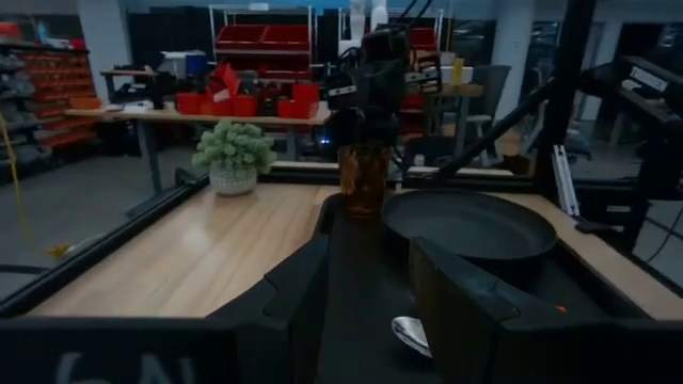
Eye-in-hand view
How far does the tray at pixel (368, 310) sit from the gripper fingertips? Reply in plain English.
=> The distance from the fingertips to the tray at pixel (368, 310) is 0.288 m.
